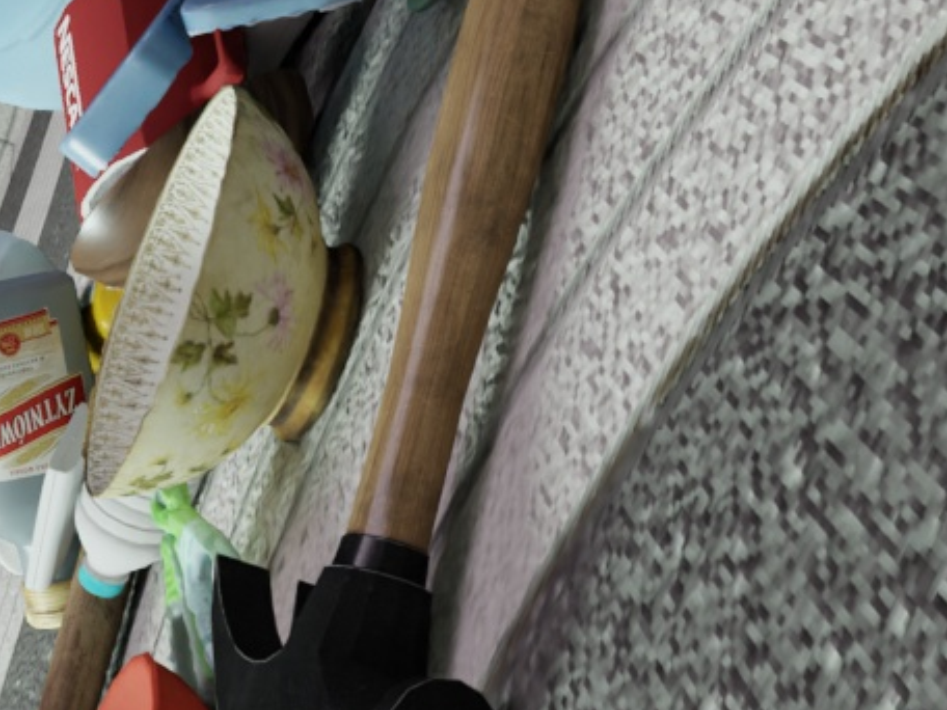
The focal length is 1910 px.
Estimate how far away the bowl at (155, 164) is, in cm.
75.7
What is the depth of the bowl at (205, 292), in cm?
64.6
